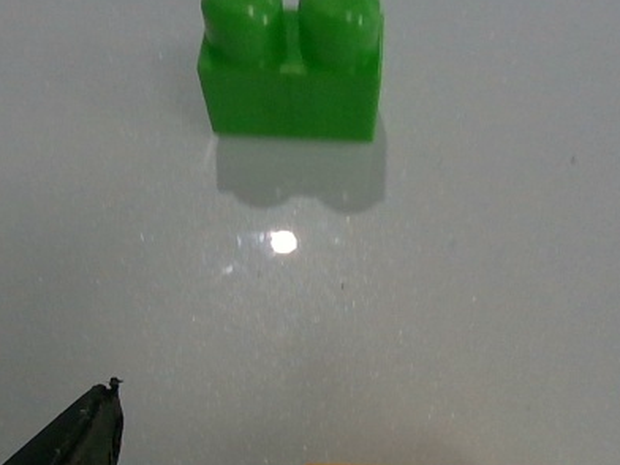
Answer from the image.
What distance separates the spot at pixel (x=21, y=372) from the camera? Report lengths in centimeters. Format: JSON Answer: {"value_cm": 20.9}
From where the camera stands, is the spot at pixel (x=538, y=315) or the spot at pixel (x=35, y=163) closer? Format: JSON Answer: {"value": "spot at pixel (x=538, y=315)"}
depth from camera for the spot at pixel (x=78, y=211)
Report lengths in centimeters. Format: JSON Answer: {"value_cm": 23.8}
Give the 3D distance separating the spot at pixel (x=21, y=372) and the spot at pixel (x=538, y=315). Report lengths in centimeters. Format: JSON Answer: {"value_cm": 17.6}
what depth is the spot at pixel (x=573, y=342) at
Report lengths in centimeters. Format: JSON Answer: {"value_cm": 21.1}
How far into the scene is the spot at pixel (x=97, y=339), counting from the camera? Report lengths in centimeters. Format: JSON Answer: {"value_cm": 21.4}
